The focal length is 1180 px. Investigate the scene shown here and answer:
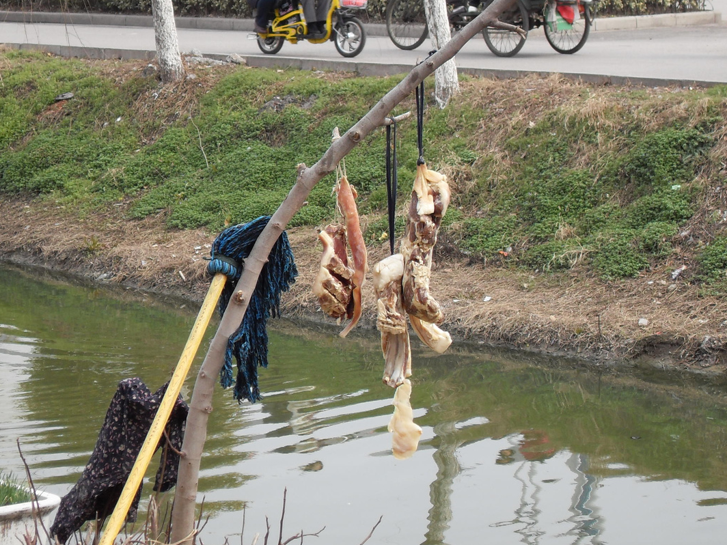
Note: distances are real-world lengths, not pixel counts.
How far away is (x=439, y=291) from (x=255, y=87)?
4350mm

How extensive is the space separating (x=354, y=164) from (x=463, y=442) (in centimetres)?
463

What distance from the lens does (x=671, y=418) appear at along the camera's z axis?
6724mm

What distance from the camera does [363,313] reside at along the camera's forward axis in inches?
331

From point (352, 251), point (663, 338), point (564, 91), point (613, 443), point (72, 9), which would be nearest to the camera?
point (352, 251)

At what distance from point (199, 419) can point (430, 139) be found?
7.16 m

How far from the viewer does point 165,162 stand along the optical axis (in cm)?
1185

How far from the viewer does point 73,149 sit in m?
12.6

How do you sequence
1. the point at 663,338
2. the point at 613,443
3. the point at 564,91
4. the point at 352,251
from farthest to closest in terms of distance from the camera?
the point at 564,91, the point at 663,338, the point at 613,443, the point at 352,251

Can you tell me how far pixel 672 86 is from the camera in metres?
10.2

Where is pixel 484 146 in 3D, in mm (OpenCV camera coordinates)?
(1036, -1077, 10130)

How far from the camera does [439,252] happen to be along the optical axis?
31.4 ft

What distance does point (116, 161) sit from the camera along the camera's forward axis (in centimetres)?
1218

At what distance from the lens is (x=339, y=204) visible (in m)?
3.67

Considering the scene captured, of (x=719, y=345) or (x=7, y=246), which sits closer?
(x=719, y=345)

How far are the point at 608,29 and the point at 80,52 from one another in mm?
7234

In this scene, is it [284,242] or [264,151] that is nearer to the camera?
[284,242]

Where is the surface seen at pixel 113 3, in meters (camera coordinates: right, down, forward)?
(-4.50, -4.83, 21.26)

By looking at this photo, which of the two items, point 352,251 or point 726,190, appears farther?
point 726,190

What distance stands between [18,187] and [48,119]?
1.16 m

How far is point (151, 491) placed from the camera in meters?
5.53

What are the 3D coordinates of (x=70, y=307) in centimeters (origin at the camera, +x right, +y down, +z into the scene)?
(-236, 28, 949)

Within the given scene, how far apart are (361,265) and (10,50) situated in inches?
506
